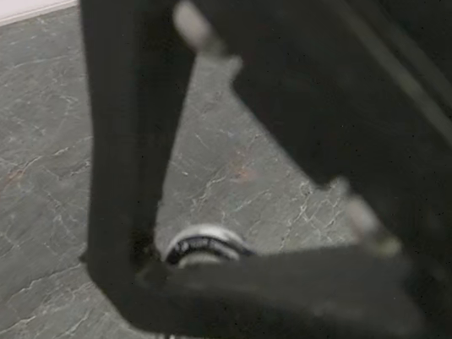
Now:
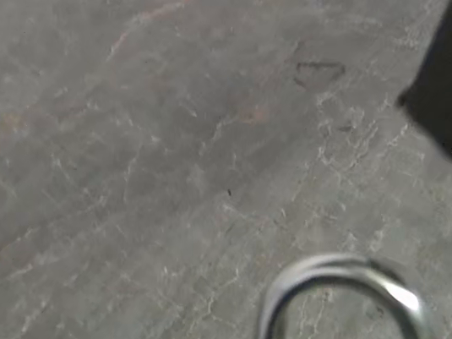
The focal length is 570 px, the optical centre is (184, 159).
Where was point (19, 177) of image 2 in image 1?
[23, 232]
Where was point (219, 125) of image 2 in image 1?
[208, 184]
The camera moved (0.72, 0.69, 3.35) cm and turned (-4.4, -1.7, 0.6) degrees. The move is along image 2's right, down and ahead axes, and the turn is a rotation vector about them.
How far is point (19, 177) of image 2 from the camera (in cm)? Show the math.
Same point in image 1: (23, 232)
Lens distortion: small, but non-square pixels can throw off triangulation
Depth by eye ≈ 37.8 cm
